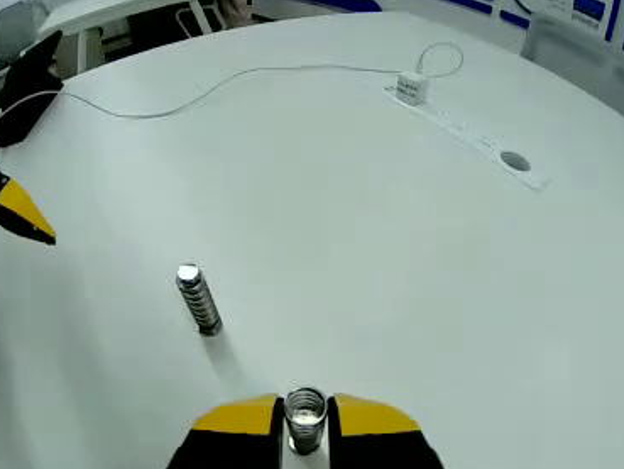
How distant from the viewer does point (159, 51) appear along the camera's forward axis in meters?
0.632

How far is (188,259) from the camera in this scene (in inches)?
10.10

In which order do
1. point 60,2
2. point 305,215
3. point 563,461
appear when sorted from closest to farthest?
point 563,461 → point 305,215 → point 60,2

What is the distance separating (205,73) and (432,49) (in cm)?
47.9

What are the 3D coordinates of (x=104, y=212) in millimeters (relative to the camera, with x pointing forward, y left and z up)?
(290, 192, 20)

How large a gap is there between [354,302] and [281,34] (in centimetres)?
66.5

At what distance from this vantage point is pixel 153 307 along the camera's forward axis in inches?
8.88

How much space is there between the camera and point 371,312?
0.758 feet

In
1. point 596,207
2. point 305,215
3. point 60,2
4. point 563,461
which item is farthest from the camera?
point 60,2

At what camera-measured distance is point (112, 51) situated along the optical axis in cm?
315.1

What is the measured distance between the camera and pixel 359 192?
31.7 centimetres

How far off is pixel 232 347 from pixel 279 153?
213 mm

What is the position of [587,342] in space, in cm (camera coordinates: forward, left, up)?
(20.7, -21.4, -8.5)

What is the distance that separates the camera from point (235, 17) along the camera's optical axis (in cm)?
217.7

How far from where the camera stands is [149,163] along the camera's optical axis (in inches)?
13.49

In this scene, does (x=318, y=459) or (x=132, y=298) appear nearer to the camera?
(x=318, y=459)

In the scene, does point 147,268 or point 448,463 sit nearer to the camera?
point 448,463

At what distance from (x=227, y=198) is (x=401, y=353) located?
0.192 m

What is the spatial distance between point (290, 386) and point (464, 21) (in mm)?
2431

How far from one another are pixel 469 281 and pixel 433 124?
0.243 m

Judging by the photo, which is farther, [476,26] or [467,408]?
[476,26]

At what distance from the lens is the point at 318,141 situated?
1.227 ft

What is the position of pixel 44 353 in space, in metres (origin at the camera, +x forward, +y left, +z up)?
(0.190, 0.188, -0.085)
